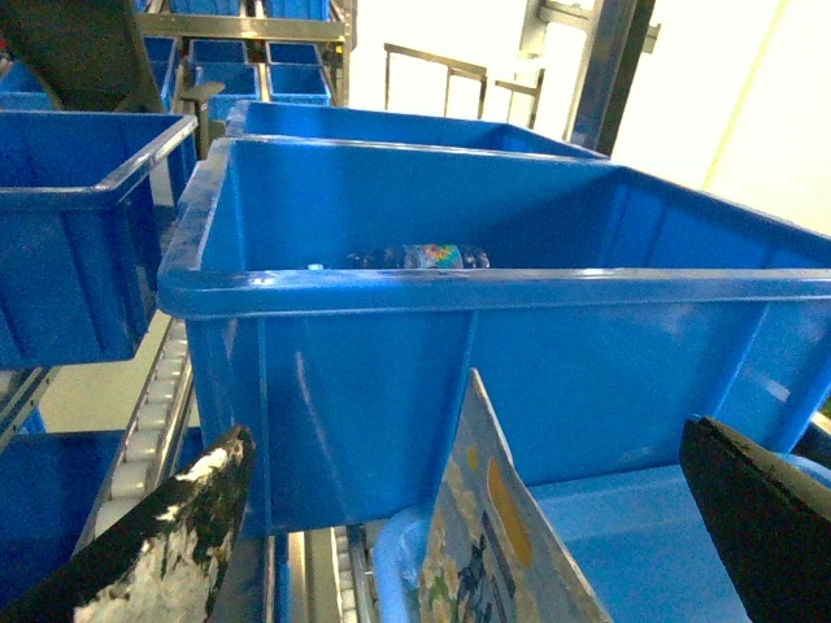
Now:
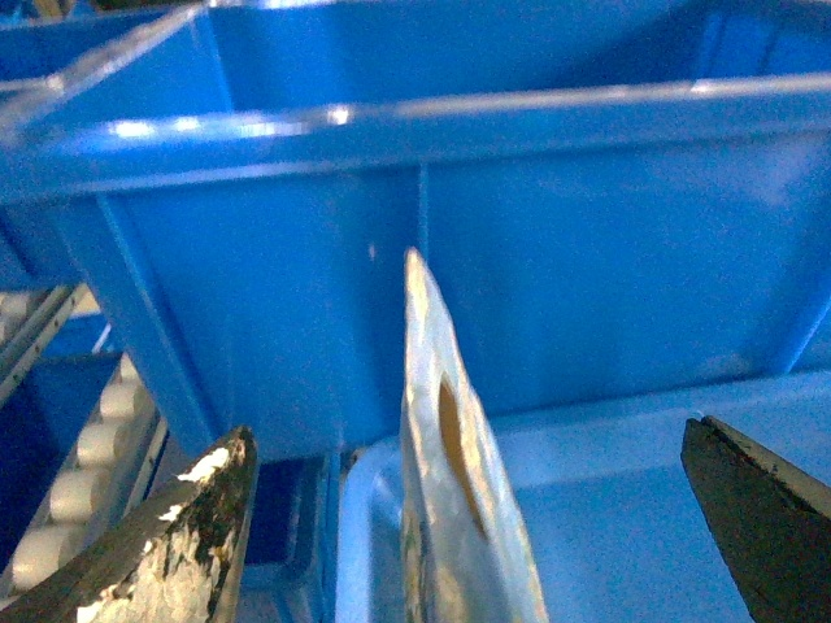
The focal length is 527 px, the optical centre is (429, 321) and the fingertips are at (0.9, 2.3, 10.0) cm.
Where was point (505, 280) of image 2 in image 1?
[518, 393]
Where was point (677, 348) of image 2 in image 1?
[619, 441]
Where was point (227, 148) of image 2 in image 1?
[354, 293]
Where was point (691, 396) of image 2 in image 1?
[626, 478]
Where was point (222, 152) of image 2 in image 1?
[350, 295]
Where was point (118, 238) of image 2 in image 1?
[261, 349]
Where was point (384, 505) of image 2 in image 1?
[407, 564]
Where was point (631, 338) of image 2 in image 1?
[592, 434]
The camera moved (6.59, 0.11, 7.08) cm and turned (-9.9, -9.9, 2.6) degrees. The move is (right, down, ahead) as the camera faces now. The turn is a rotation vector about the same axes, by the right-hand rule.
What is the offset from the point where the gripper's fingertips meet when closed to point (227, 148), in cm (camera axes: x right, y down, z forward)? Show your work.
In image 1: (354, 293)
Lens distortion: small
Corrected for the turn = (354, 293) rotated by (9.9, 9.9, -2.6) degrees = (442, 202)
Parallax in x = 442 - 227 = 215 px
Pixels from centre = 442 - 429 = 13 px
Depth = (focal length * move right - pixels from centre * move ahead) / parallax = (527 * 6.59 - 13 * 7.08) / 215 = (3472.93 - 92.04) / 215 = 3380.89 / 215 = 15.7 cm
Right of the camera = (x - centre x) * depth / focal length = (227 - 429) * 15.7 / 527 = -6.0 cm
Down from the camera = (y - centre y) * depth / focal length = (148 - 321) * 15.7 / 527 = -5.2 cm
From the fingertips = (right, down, depth) - fingertips = (-6.0, -5.2, 15.7) - (0.9, 2.3, 10.0) = (-6.9, -7.5, 5.7) cm
Would closing now pinch that exact spot? no
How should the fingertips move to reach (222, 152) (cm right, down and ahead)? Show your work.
In image 1: (350, 295)
Lens distortion: small
Corrected for the turn = (350, 295) rotated by (9.9, 9.9, -2.6) degrees = (438, 204)
Parallax in x = 438 - 222 = 216 px
Pixels from centre = 438 - 429 = 9 px
Depth = (focal length * move right - pixels from centre * move ahead) / parallax = (527 * 6.59 - 9 * 7.08) / 216 = (3472.93 - 63.72) / 216 = 3409.21 / 216 = 15.8 cm
Right of the camera = (x - centre x) * depth / focal length = (222 - 429) * 15.8 / 527 = -6.2 cm
Down from the camera = (y - centre y) * depth / focal length = (152 - 321) * 15.8 / 527 = -5.1 cm
From the fingertips = (right, down, depth) - fingertips = (-6.2, -5.1, 15.8) - (0.9, 2.3, 10.0) = (-7.1, -7.4, 5.8) cm
Would closing now pinch that exact spot? no
